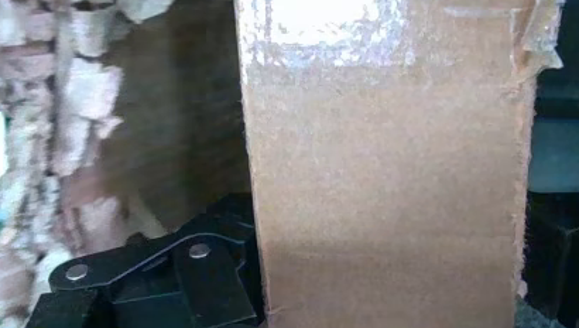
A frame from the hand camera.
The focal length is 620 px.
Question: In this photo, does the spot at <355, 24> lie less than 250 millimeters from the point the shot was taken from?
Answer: yep

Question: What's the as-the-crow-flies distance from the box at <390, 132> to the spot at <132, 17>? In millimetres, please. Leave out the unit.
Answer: 68

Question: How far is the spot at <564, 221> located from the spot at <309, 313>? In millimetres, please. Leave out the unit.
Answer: 58

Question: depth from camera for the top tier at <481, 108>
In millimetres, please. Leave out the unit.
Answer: no top tier in view

